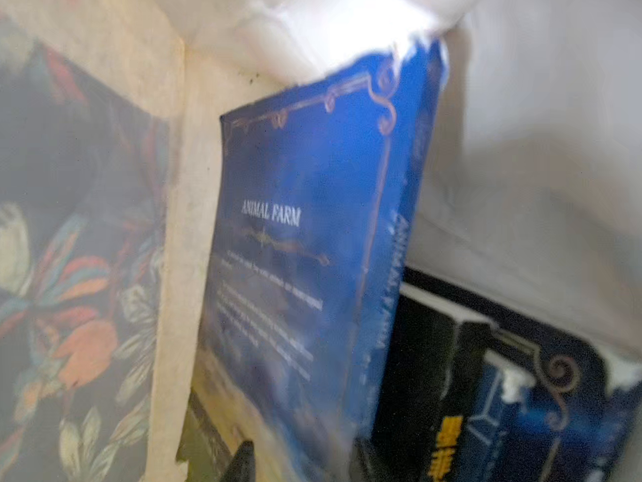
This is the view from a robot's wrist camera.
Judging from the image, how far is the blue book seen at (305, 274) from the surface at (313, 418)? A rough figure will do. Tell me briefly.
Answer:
My estimate is 0.04 m.
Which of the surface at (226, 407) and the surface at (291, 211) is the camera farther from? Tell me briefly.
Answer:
Looks like the surface at (226, 407).
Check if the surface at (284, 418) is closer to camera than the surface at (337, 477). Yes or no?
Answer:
No.
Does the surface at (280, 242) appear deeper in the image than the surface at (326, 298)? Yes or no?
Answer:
Yes.
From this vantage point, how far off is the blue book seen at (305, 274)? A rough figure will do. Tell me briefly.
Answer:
Estimated at 0.10 m.
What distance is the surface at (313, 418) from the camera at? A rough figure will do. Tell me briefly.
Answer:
0.09 m.
